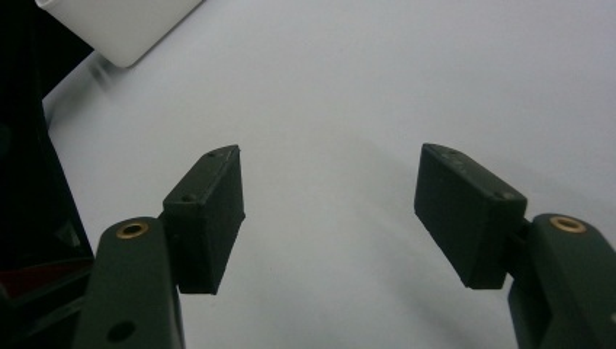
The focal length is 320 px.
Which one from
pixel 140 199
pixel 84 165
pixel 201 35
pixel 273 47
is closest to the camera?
pixel 140 199

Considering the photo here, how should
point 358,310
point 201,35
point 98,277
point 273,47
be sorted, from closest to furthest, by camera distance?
point 98,277
point 358,310
point 273,47
point 201,35

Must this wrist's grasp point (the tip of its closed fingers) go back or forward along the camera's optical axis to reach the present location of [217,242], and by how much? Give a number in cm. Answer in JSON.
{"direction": "back", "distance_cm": 2.9}

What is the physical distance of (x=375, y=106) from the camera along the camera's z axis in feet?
0.667

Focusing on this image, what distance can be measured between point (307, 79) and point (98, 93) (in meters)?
0.302

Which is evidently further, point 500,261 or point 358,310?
point 358,310

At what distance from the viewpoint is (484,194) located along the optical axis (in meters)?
0.075

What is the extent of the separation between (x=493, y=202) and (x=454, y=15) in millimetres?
193

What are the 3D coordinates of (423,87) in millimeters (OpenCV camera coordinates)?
(72, -53, 195)

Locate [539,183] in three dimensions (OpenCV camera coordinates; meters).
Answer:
(0.105, 0.004, 0.142)

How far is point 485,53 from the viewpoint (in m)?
0.190

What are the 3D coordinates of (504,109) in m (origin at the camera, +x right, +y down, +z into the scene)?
(0.105, -0.034, 0.166)

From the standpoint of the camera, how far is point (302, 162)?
0.674 ft

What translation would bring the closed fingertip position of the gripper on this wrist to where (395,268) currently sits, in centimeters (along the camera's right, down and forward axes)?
(3.3, 3.8, 3.6)

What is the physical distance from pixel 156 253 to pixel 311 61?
21.9 centimetres

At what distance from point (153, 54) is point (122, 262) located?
0.385m

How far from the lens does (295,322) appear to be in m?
0.156

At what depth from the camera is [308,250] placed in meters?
0.172

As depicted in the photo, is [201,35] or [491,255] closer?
[491,255]

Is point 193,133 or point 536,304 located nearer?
point 536,304

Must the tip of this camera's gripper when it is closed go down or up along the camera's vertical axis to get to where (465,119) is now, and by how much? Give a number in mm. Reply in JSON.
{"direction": "up", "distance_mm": 36}

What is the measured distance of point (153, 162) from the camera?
274mm

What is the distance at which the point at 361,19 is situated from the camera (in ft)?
0.837

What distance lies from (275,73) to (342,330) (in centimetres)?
20.3

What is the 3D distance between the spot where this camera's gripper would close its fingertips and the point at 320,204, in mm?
72

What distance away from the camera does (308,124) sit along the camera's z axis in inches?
8.65

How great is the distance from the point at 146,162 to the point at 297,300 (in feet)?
0.642
